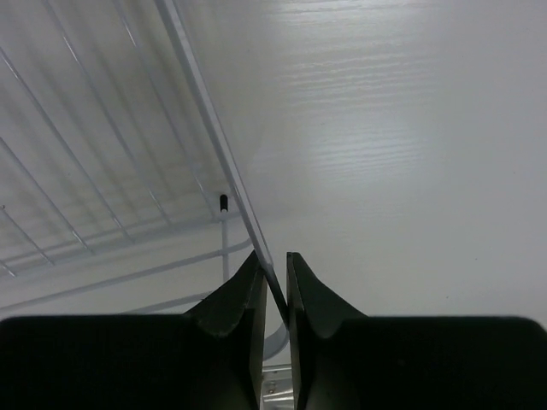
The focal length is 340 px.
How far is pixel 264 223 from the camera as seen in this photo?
0.248 metres

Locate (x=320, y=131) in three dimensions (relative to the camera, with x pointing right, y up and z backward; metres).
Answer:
(0.026, 0.049, -0.211)

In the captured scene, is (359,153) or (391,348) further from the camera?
(359,153)

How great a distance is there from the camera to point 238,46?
0.182 metres

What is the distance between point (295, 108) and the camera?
0.202 m

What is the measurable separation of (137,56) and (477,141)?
0.216 m

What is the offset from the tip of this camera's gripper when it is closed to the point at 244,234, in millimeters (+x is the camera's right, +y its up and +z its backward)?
(-24, 3, -104)

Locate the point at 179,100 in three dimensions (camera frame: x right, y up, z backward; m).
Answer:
(-0.058, 0.064, -0.196)

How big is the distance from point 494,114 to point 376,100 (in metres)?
0.079

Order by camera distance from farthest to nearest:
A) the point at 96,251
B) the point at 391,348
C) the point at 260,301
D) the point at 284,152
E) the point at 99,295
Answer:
the point at 99,295
the point at 96,251
the point at 284,152
the point at 260,301
the point at 391,348

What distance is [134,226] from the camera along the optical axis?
24.3cm

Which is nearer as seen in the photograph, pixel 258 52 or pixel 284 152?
pixel 258 52

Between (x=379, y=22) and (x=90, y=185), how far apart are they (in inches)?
8.01

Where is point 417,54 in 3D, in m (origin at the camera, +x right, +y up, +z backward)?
(0.078, 0.088, -0.189)

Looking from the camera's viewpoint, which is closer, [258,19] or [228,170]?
[258,19]

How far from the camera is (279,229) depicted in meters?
0.251

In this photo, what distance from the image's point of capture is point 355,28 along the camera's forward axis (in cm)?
18.0

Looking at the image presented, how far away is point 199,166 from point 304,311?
0.523ft

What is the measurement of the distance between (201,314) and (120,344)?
0.048m

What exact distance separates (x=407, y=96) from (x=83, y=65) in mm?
186

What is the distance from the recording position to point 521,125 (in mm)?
216

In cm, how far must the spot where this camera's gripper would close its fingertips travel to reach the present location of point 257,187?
9.0

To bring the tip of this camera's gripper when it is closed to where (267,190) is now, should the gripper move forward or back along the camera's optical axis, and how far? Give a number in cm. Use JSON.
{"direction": "forward", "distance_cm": 8.4}

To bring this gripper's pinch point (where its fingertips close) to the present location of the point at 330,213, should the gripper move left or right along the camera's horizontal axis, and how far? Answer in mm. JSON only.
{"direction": "right", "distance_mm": 40}

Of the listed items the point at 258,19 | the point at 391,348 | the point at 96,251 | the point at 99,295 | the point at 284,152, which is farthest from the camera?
the point at 99,295

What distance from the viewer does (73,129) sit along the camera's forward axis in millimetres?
202

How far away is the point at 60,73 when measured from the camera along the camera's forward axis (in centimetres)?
18.4
